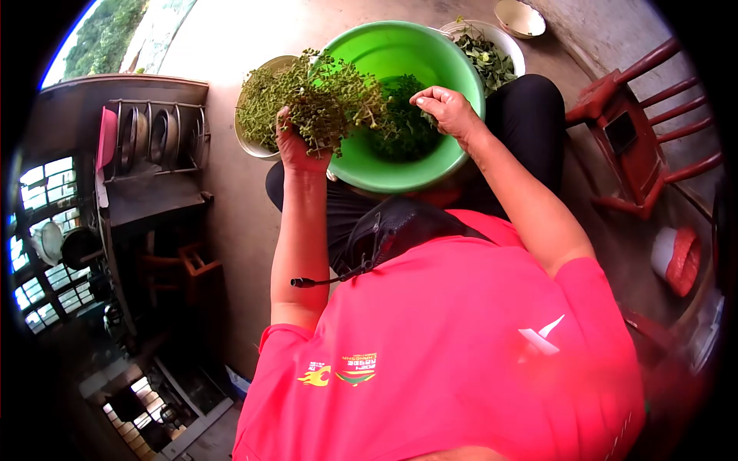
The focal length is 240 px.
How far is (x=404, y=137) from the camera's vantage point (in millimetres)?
560

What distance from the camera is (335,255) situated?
484mm

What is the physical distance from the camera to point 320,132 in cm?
28.0

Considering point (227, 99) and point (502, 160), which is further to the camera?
point (227, 99)

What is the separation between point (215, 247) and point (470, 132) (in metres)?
1.388

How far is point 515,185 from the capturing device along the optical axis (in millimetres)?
266

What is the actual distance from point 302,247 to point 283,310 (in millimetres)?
101

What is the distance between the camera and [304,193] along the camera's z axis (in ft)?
1.076

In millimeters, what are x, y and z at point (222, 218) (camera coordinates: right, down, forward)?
(-811, -88, 1098)

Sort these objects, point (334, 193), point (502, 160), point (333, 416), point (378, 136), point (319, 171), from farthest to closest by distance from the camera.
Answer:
point (378, 136), point (334, 193), point (319, 171), point (502, 160), point (333, 416)

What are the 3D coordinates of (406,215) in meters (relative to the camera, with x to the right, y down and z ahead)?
(0.047, -0.025, 0.309)

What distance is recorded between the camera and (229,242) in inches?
44.40

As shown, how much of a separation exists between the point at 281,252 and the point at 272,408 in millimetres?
230

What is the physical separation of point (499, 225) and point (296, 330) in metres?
0.335

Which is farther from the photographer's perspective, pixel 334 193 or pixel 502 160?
pixel 334 193

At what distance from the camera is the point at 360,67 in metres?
0.460

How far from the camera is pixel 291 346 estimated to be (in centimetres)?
23.5

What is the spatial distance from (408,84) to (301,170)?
0.451 metres

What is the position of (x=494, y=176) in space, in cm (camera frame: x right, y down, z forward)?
(17.4, -8.2, 29.3)

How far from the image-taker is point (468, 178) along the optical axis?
0.450 m

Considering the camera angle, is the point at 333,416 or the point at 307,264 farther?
the point at 307,264

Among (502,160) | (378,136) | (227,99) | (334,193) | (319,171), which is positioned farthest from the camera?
(227,99)

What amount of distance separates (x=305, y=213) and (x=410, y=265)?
0.542ft
